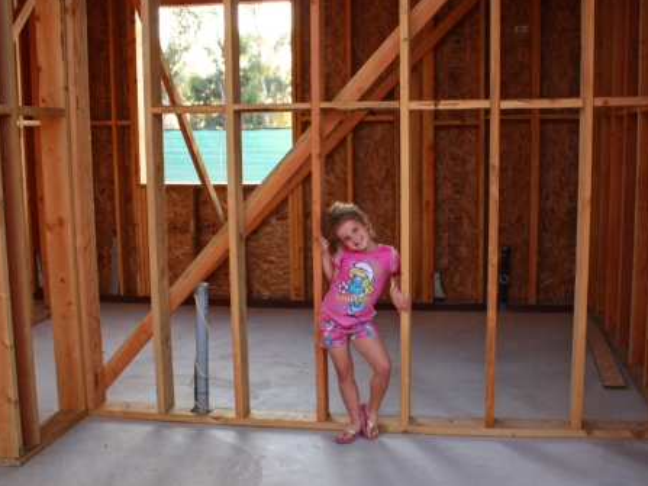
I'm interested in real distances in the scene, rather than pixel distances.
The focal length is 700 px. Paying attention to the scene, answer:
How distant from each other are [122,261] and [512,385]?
481 cm

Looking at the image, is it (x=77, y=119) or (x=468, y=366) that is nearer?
(x=77, y=119)

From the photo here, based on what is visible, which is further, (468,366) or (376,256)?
(468,366)

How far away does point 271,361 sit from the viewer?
583 centimetres

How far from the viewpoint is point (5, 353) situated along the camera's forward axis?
3.91 metres

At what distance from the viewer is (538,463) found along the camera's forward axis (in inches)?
152

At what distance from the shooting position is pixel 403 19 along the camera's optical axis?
3.96 m

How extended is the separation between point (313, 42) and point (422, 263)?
379 cm

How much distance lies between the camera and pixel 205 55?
33.7ft

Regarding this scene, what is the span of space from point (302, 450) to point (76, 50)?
279 centimetres

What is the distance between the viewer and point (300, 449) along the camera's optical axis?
13.5ft

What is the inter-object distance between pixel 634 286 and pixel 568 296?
2.26m

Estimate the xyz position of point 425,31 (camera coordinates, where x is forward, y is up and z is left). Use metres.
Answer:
(7.15, 2.18, -1.05)

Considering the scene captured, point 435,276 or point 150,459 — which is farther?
point 435,276

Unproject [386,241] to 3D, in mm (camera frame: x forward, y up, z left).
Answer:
(7462, 16, -668)

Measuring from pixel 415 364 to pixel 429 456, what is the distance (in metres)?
1.69

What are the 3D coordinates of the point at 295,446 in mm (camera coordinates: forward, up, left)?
(4164, -1196, 169)

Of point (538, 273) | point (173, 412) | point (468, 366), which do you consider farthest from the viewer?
point (538, 273)

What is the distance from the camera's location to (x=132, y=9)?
25.2 ft

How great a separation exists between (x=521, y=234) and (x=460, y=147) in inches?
44.4

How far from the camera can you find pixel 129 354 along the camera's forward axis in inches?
182

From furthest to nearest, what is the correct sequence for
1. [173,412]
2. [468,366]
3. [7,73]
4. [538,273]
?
[538,273]
[468,366]
[173,412]
[7,73]

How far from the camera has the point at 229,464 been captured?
3950 millimetres
